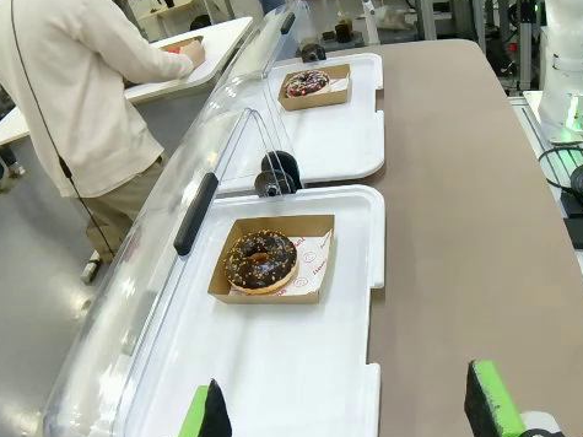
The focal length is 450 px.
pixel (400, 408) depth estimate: 395 millimetres
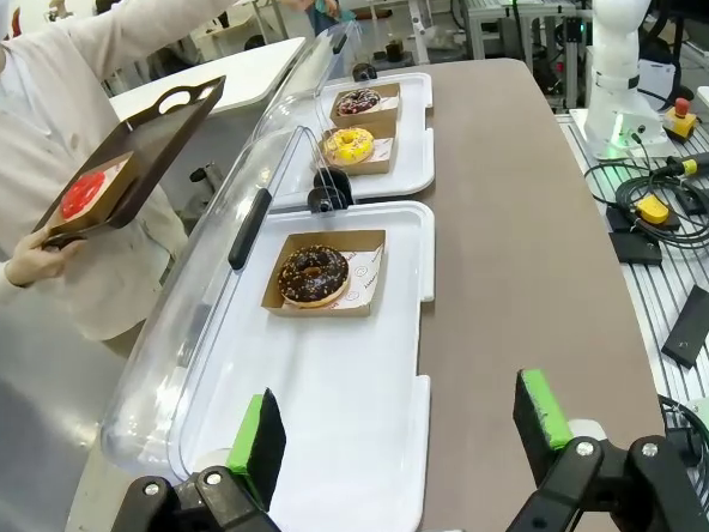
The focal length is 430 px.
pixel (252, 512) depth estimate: 80 millimetres
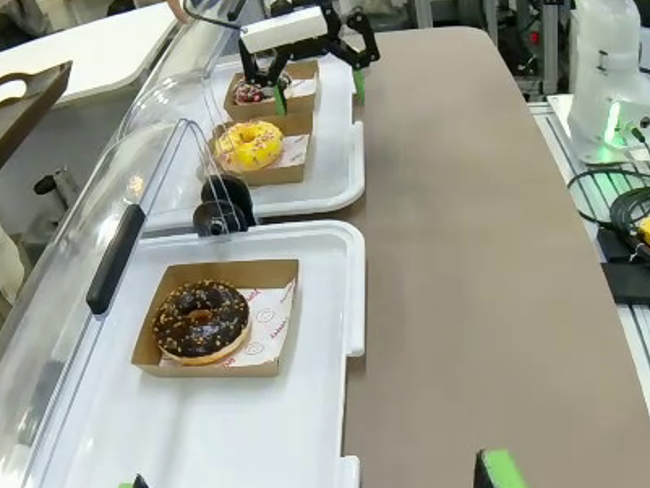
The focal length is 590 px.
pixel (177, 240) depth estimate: 637 millimetres
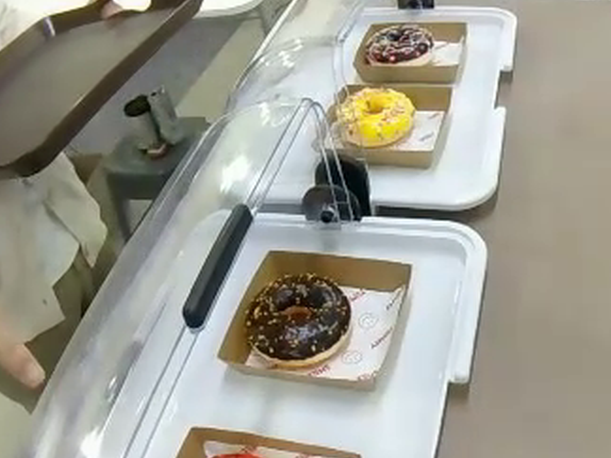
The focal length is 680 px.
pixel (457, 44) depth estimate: 929 millimetres
